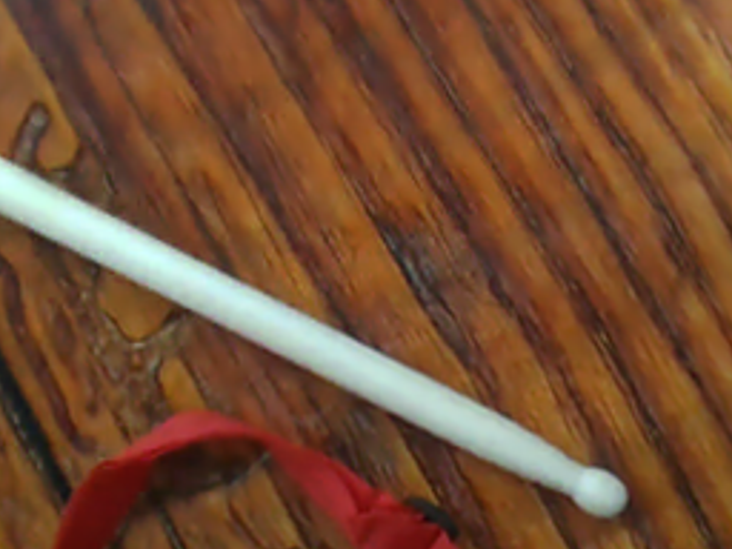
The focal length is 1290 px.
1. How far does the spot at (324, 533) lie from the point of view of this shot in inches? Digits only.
16.2
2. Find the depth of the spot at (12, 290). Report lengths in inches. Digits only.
16.4
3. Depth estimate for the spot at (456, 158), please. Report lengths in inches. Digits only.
16.2
